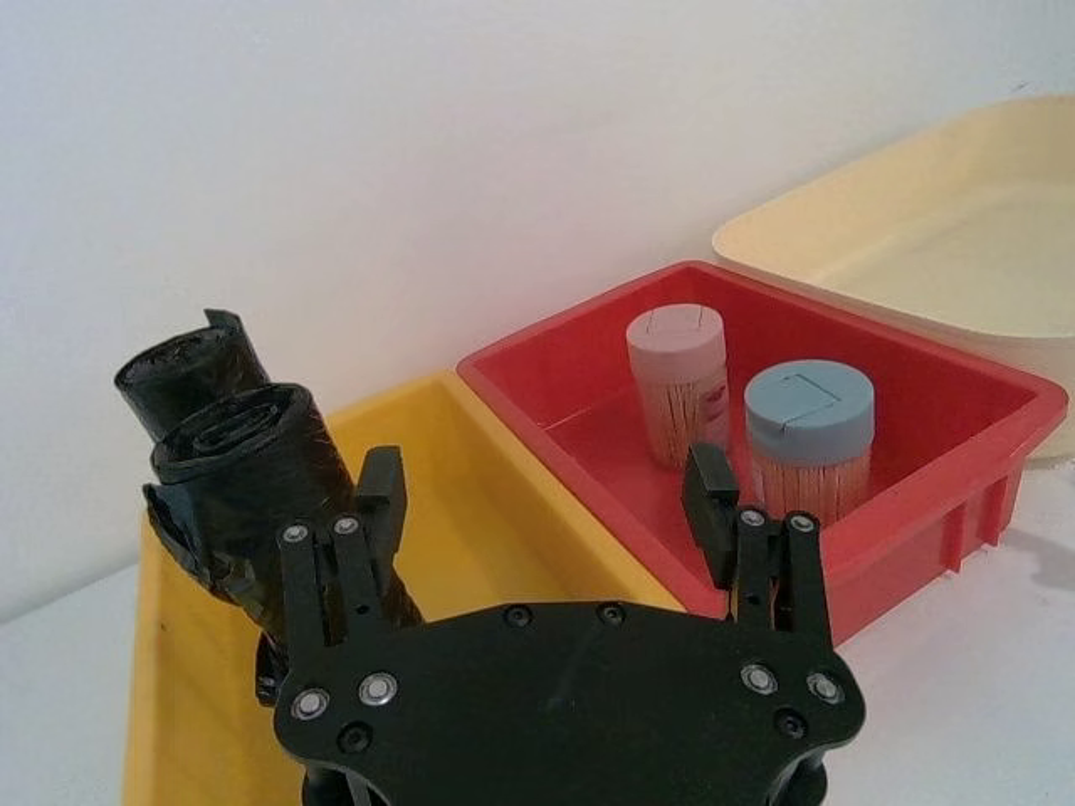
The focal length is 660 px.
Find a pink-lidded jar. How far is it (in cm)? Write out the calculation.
Pixel: (676, 378)
Endpoints: (637, 391), (727, 381)
Apparent size = √((727 − 637)² + (391 − 381)²) = 91 px
Physical size ≈ 4.5 cm
Distance = focal length × physical size / apparent size = 660 × 4.5 / 91 = 32.6 cm
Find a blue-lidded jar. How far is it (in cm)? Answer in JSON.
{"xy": [810, 429], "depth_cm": 24.7}
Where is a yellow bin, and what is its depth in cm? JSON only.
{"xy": [489, 506], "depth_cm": 36.4}
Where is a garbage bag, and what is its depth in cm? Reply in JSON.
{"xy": [254, 459], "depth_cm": 17.3}
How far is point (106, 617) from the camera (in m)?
0.374
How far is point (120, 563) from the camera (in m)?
0.407
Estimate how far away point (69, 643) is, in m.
0.361
